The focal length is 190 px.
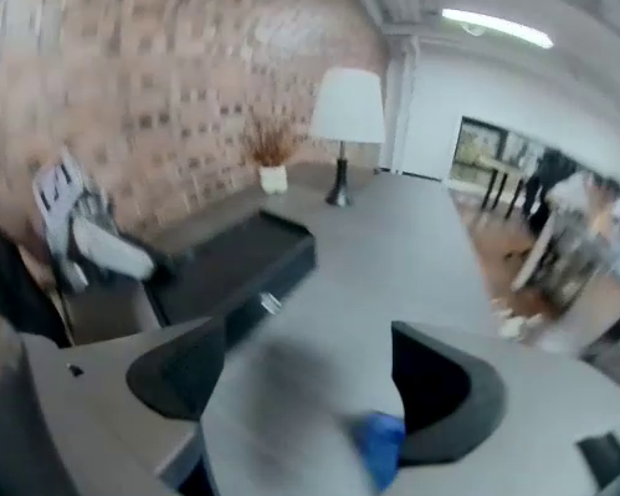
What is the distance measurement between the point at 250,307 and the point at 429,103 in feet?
12.47

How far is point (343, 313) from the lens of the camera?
0.27 meters

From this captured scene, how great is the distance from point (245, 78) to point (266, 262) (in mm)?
884

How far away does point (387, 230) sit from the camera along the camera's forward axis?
0.45 m

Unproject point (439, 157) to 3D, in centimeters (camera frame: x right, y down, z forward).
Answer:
(230.2, -155.8, 271.3)

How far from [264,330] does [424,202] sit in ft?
2.11

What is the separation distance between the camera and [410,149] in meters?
2.87

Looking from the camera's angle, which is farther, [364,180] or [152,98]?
[364,180]

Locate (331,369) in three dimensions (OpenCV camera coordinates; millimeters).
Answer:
(26, 148, 207)

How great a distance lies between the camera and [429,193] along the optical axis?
0.66 m

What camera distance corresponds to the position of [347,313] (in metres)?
0.27

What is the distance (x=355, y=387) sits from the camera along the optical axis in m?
0.19

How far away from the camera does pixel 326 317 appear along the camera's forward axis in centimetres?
26.8

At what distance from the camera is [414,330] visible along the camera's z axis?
75mm

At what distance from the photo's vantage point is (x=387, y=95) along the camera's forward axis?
2.54m

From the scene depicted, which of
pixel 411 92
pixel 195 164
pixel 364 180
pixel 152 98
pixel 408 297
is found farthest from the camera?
pixel 411 92

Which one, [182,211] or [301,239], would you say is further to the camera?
[182,211]

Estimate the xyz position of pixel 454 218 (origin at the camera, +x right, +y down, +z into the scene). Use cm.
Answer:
(44.8, -8.5, 49.6)

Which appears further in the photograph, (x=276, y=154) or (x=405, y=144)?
(x=405, y=144)

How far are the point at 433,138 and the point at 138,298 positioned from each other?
3.91 m

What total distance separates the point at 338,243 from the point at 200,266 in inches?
11.05

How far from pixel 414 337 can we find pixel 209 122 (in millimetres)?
872

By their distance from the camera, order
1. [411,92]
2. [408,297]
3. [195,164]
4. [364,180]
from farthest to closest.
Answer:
[411,92] → [364,180] → [195,164] → [408,297]
